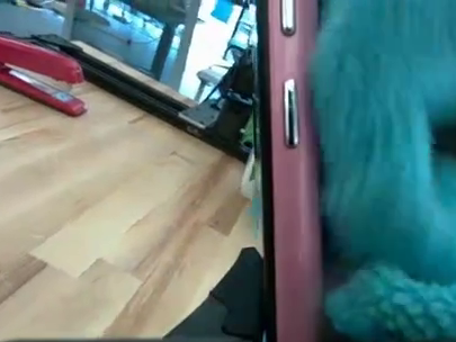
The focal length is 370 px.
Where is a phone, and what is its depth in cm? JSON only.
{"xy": [286, 17], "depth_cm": 6.7}
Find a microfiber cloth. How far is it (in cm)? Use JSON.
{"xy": [452, 235], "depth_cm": 6.7}
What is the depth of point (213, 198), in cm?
47.6
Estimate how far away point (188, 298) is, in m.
0.317
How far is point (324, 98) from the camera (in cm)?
6.8
